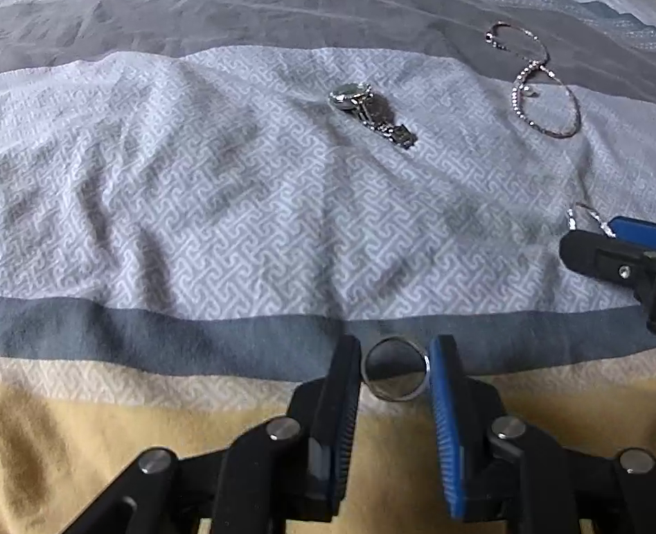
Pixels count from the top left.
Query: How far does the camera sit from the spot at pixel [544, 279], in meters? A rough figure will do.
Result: 0.16 meters
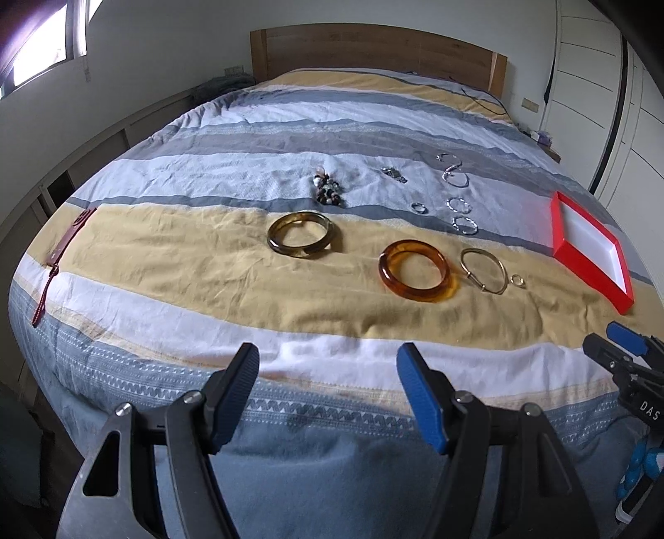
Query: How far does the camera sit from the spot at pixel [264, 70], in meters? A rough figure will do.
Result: 1.38 meters
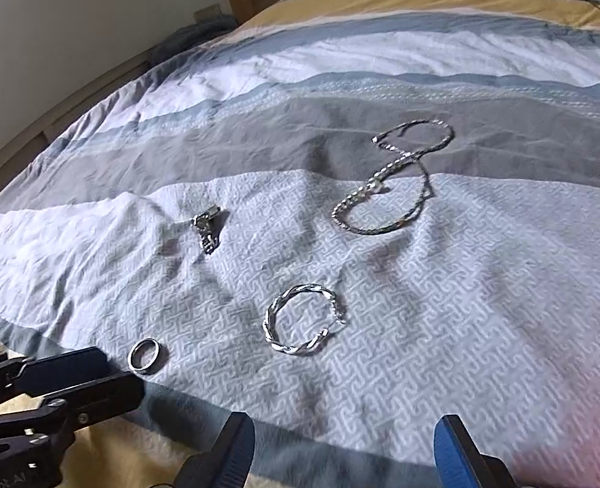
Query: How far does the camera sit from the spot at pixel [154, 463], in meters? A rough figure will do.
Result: 0.14 meters
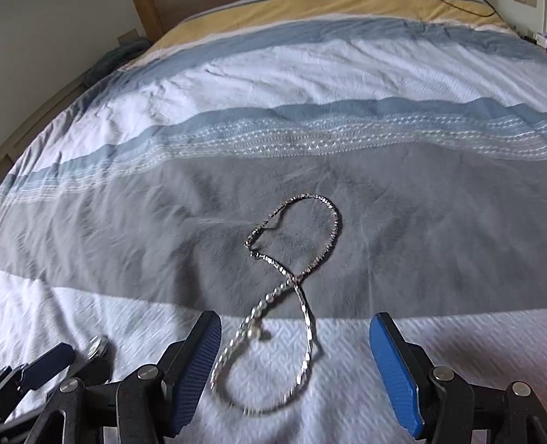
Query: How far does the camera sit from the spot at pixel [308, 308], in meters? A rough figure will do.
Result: 0.16 meters
